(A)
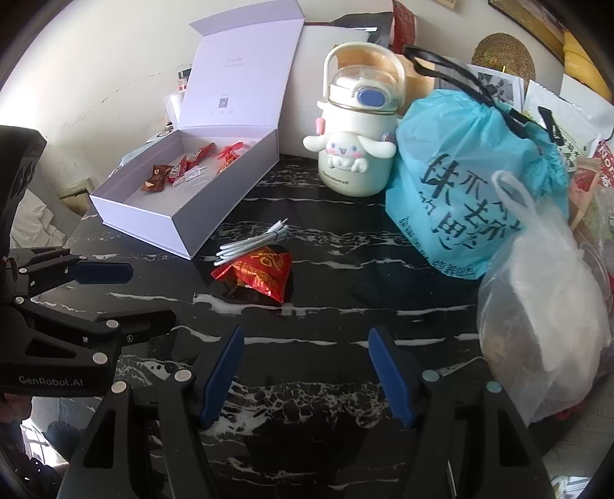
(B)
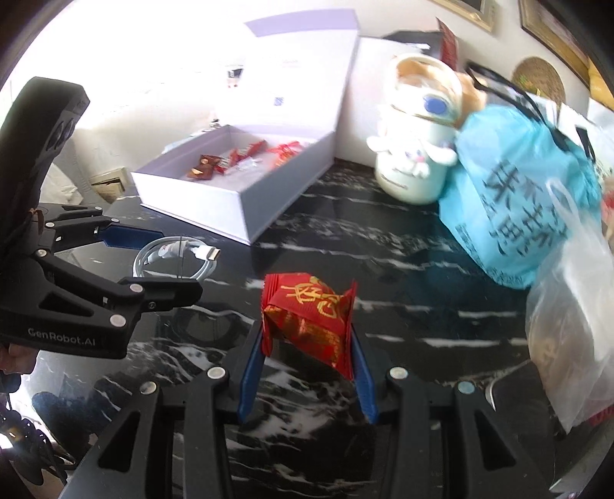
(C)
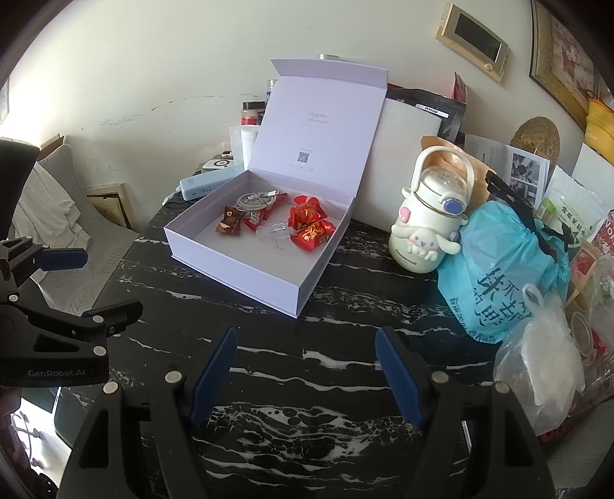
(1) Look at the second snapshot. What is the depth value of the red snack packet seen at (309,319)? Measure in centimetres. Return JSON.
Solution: {"value_cm": 9.6}
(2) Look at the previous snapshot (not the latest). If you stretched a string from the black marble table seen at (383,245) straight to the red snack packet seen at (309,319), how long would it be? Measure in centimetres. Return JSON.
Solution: {"value_cm": 16.2}
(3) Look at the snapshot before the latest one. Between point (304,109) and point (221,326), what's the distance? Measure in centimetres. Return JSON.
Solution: {"value_cm": 34.6}
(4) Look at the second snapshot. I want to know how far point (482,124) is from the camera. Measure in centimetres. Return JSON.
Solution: {"value_cm": 15.3}
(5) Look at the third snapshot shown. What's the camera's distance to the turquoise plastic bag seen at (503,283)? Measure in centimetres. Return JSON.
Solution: {"value_cm": 20.2}
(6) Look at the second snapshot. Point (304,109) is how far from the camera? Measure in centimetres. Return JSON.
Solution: {"value_cm": 32.6}
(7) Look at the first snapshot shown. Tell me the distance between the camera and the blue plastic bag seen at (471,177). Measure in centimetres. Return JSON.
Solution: {"value_cm": 13.6}
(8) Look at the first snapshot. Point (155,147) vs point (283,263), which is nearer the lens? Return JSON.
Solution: {"value": "point (283,263)"}
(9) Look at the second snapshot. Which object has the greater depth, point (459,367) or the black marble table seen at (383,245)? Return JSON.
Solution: {"value": "black marble table seen at (383,245)"}
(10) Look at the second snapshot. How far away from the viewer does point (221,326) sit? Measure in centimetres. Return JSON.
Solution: {"value_cm": 17.1}
